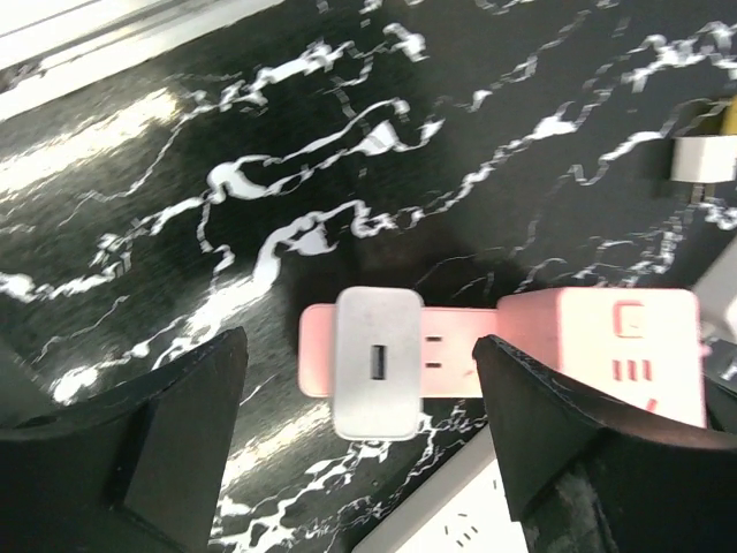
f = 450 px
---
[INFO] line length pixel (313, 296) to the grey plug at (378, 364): 7.9 centimeters
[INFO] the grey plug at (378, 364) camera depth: 17.1 centimeters
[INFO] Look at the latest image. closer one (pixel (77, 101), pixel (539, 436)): Pixel (539, 436)
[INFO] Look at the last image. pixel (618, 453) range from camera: 6.6 centimeters
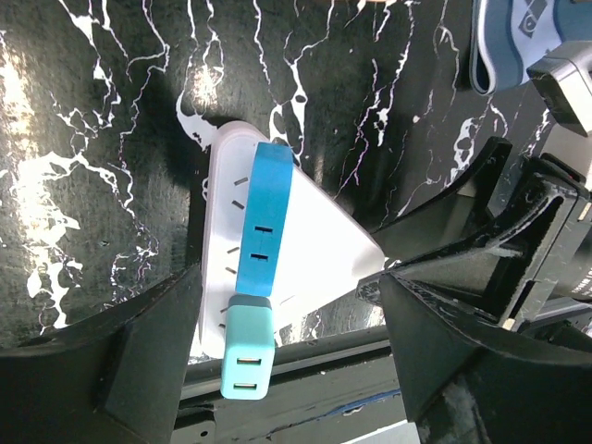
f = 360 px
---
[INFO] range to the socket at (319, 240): 21.9 centimeters
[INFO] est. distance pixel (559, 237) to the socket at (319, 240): 12.3 centimeters
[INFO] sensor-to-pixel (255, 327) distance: 19.4 centimeters
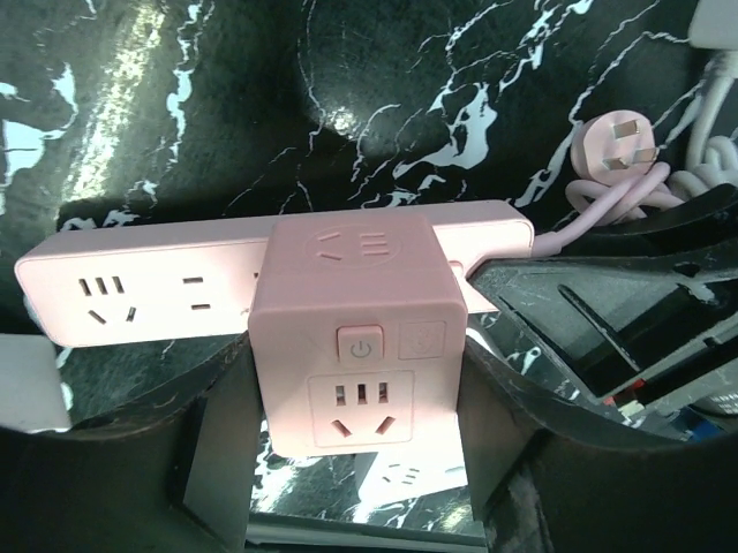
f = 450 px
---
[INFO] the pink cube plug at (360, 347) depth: 12.1 centimeters
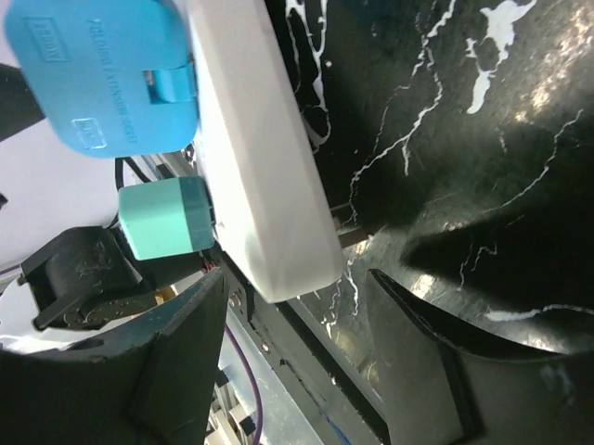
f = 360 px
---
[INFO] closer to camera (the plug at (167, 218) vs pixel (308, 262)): Pixel (308, 262)
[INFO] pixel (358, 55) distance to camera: 12.1 centimeters
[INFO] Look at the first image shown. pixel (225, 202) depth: 21.1 centimeters
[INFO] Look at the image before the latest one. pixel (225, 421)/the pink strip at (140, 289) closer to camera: Pixel (225, 421)
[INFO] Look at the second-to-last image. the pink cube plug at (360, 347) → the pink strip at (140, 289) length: 10.5 centimeters
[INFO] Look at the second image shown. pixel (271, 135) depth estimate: 22.4 centimeters
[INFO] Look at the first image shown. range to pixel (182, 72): 19.0 centimeters
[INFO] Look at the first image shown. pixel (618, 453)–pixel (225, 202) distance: 18.9 centimeters
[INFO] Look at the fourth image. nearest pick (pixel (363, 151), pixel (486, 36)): Pixel (486, 36)
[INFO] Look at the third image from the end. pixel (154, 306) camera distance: 9.5 centimeters
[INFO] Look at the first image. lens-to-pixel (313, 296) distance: 23.9 centimeters
